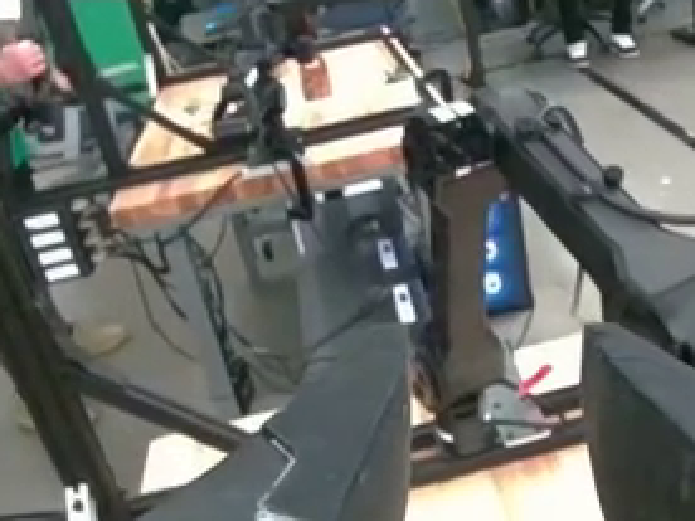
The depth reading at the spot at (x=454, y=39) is 5.1 metres.
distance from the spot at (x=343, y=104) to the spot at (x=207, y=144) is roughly 0.4 metres
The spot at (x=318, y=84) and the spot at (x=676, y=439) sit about 2.2 metres from each other.
